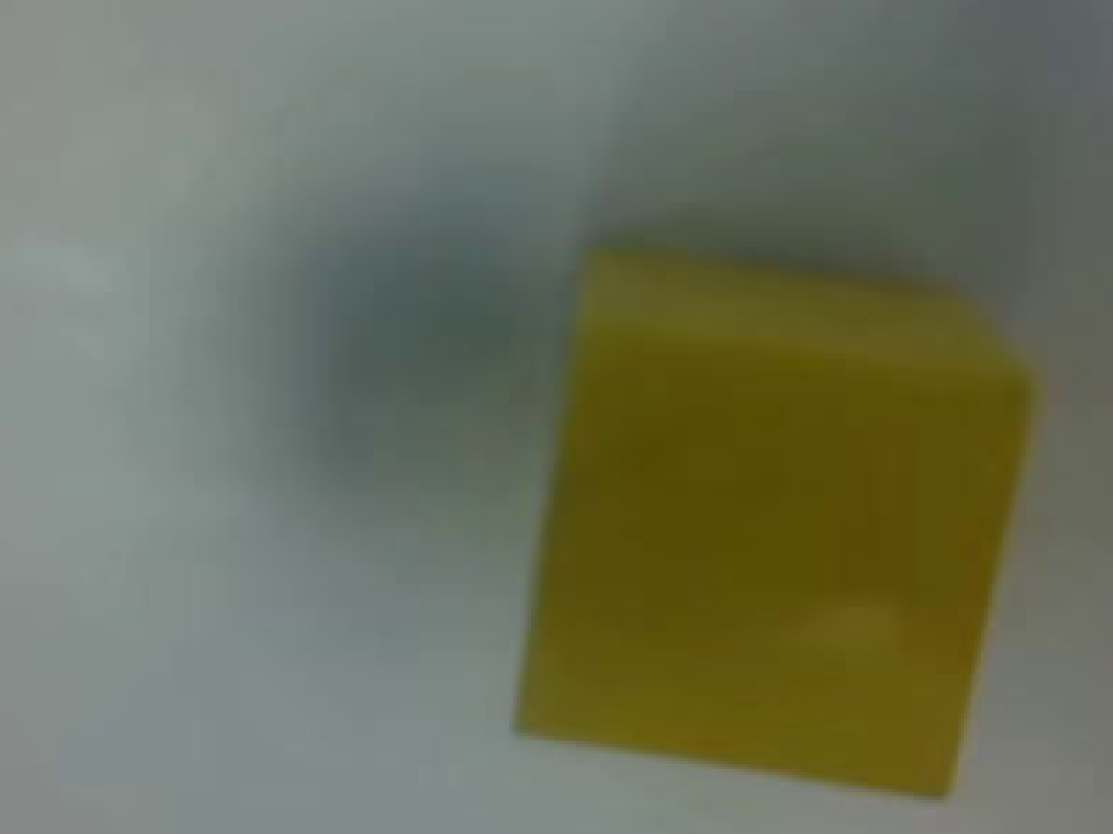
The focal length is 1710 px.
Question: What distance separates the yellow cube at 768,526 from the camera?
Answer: Approximately 14.2 cm

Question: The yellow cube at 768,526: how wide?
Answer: Approximately 3.7 cm

